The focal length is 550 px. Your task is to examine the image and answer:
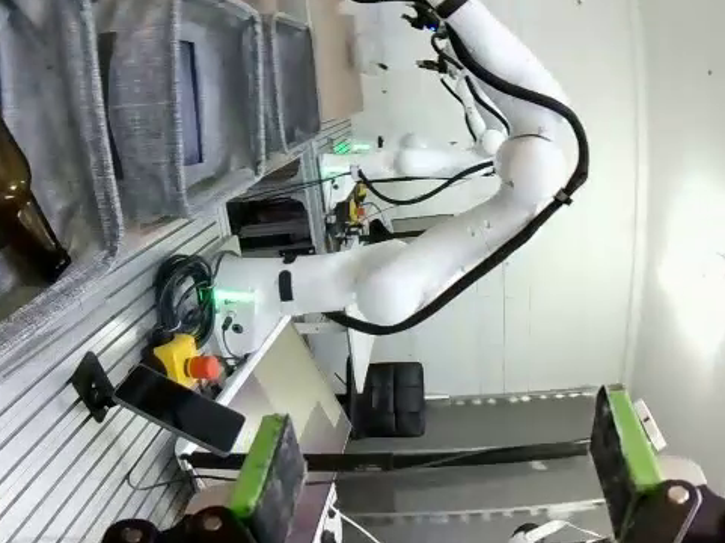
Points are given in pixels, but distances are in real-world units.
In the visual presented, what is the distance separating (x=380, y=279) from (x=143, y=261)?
0.394m

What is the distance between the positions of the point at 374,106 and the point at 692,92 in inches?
77.98

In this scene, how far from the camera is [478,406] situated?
416.1cm

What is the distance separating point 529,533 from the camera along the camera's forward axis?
4.426ft

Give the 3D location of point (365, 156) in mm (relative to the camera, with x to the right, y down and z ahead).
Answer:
(13, -452, 2108)

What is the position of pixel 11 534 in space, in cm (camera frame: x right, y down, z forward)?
(-36.7, 27.8, 44.2)

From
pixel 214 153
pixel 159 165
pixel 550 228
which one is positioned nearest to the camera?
pixel 159 165

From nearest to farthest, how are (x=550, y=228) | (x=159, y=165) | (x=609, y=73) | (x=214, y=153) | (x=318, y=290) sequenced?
1. (x=159, y=165)
2. (x=214, y=153)
3. (x=318, y=290)
4. (x=609, y=73)
5. (x=550, y=228)

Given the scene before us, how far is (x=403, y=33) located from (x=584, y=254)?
1942 millimetres

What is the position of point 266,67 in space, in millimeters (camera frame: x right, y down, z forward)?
(-136, -291, 733)

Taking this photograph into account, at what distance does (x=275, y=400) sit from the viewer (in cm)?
110.9

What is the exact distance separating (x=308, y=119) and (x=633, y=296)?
338.3 cm

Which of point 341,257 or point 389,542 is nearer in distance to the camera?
point 341,257

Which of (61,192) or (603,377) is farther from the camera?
(603,377)

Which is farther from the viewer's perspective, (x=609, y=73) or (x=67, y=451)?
(x=609, y=73)

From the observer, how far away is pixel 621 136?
3.299 metres

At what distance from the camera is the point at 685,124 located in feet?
8.608

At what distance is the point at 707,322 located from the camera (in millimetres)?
2542

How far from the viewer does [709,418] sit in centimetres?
248.2

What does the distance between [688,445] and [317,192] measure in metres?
2.590

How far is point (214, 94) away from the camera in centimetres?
66.8

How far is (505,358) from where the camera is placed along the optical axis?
4.070 metres

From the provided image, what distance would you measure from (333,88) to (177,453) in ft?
5.595
